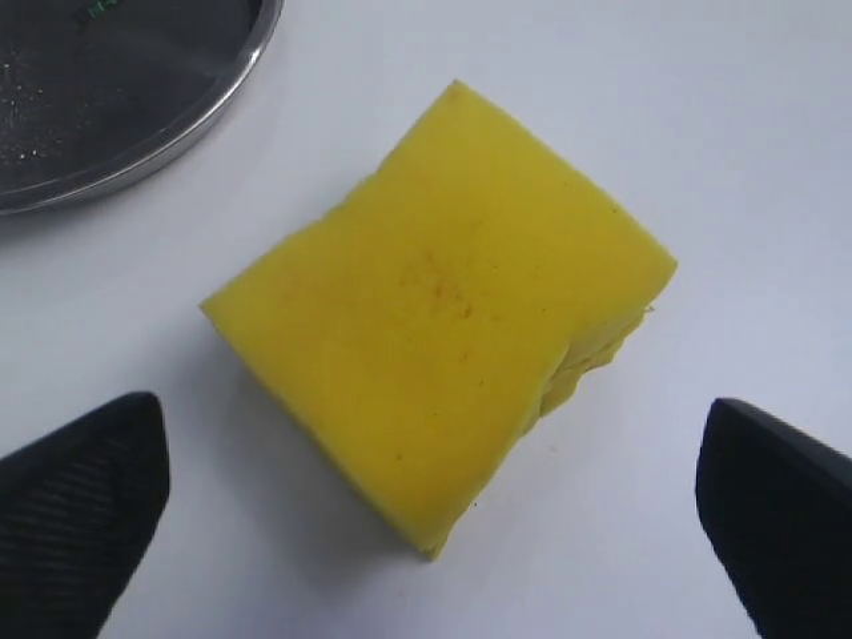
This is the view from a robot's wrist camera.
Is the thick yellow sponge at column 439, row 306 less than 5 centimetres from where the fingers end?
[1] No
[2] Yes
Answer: 1
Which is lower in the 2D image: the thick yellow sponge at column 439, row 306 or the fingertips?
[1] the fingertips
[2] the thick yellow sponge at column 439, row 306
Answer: 1
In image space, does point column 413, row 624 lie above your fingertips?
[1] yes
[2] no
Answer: 2
